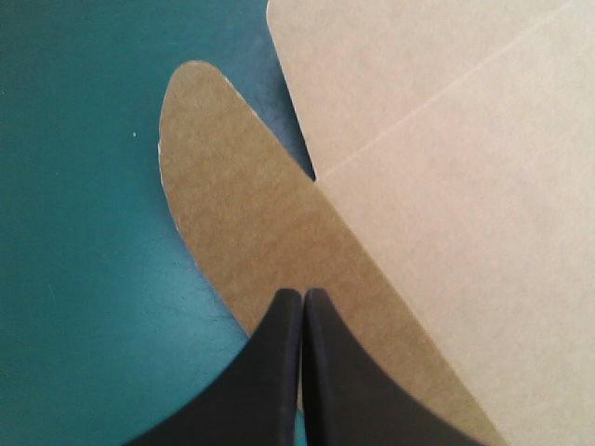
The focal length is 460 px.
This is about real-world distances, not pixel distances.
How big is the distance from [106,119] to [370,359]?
0.27 m

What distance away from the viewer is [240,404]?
2.73 inches

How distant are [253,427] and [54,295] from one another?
0.28 meters

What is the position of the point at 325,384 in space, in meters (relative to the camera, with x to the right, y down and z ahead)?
(0.005, 0.030, 0.077)

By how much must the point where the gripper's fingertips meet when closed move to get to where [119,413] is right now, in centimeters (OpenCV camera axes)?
(-11.1, 9.9, 16.6)

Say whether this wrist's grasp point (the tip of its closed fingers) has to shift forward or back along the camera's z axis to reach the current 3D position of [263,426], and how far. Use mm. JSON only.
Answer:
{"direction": "back", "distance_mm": 60}

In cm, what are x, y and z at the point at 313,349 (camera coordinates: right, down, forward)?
(0.3, 2.9, 9.0)

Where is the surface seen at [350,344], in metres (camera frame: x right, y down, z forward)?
(0.011, 0.028, 0.091)

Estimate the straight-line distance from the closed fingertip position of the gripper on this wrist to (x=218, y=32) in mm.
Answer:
245

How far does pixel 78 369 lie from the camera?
0.952 feet

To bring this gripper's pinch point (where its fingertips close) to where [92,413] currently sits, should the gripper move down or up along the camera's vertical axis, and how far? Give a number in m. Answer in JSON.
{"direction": "down", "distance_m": 0.100}

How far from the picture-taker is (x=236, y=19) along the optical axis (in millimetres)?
312

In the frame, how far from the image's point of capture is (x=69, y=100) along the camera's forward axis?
12.05 inches

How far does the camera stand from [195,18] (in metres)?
0.31

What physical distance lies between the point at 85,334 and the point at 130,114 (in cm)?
14.4

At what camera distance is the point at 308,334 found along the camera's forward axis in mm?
97

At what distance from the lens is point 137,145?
0.30 metres

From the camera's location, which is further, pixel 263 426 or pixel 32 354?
pixel 32 354

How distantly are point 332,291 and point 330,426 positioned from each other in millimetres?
183

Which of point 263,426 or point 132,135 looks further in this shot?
point 132,135

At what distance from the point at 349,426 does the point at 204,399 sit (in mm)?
23

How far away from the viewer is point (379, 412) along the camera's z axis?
68 millimetres

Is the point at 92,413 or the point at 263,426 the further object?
the point at 92,413

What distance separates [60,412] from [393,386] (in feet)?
0.93

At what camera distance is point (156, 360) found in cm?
29.2
